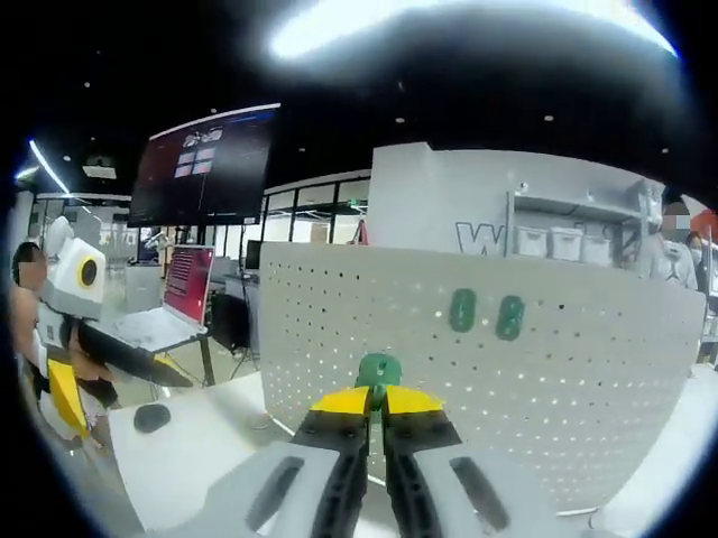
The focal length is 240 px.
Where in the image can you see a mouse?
(152, 417)

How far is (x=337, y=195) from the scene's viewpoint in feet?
13.837

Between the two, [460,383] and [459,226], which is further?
[459,226]

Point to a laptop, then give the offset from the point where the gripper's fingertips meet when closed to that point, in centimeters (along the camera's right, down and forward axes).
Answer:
(187, 300), offset (-60.0, 2.6, 45.6)

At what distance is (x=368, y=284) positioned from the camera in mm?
282

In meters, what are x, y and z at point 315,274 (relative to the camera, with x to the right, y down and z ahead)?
(-0.080, -0.002, 0.325)

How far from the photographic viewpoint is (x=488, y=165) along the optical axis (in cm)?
240.1

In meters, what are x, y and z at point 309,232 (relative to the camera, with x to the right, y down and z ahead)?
(-1.296, -0.867, 4.628)

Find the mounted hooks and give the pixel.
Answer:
(509, 318)

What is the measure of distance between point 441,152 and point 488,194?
827 millimetres

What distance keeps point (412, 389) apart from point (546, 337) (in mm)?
162

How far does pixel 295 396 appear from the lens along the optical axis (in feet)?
1.190

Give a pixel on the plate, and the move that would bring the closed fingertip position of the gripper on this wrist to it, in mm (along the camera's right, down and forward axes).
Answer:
(539, 381), offset (160, 55, 56)

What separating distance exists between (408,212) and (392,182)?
47.4 centimetres

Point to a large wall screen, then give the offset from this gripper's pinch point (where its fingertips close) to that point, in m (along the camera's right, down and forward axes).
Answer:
[202, 168], offset (-0.498, -0.360, 0.368)

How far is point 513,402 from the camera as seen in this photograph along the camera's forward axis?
0.646 feet

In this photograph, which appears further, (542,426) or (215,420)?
(215,420)

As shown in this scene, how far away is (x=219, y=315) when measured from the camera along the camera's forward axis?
7.731ft

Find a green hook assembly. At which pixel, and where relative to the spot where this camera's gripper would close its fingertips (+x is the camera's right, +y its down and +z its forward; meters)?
(378,369), offset (-0.008, 0.001, 0.006)

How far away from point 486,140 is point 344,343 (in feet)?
9.672

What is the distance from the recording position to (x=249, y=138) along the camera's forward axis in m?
0.499

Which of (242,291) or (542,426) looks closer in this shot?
(542,426)

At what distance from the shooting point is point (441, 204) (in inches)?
107.04
